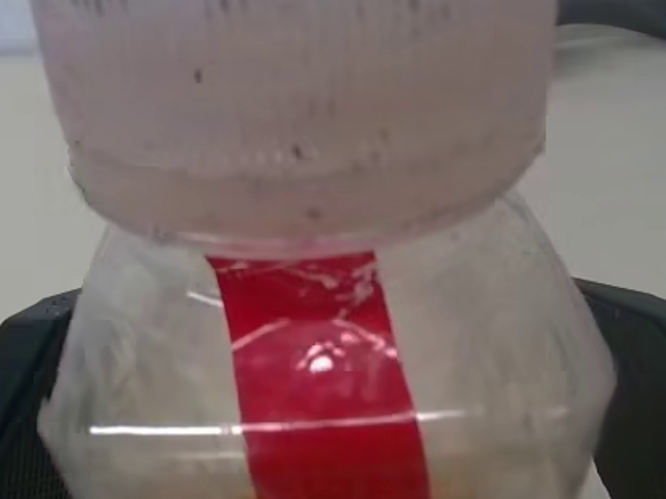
How distant is the spot at (x=76, y=488) from the spot at (x=418, y=320), in centimetres? Format: JSON Answer: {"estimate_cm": 3.9}
How far into the scene is the spot at (x=613, y=303), counting from the camera, in centimetres? Format: JSON Answer: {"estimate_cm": 8.2}
depth of the spot at (x=418, y=320)
Use centimetres. Format: JSON Answer: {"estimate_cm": 6.7}
what depth is the spot at (x=76, y=488) at
Use centimetres. Format: JSON Answer: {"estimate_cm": 6.2}
Could you check if the spot at (x=636, y=315) is closer to the camera than 10 cm? Format: JSON Answer: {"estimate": true}
